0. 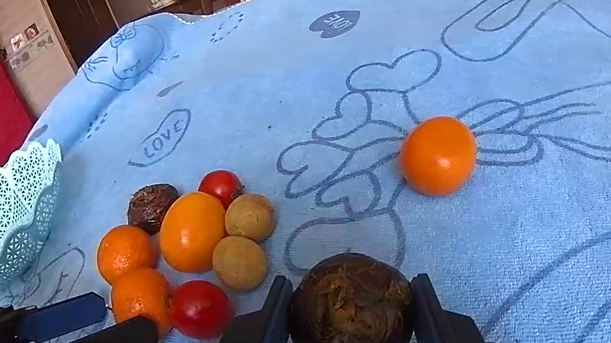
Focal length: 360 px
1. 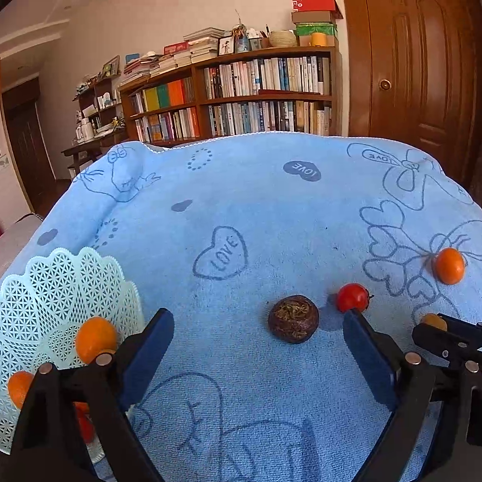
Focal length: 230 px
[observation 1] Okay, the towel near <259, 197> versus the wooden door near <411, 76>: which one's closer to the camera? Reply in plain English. Measured from the camera, the closer of the towel near <259, 197> and the wooden door near <411, 76> is the towel.
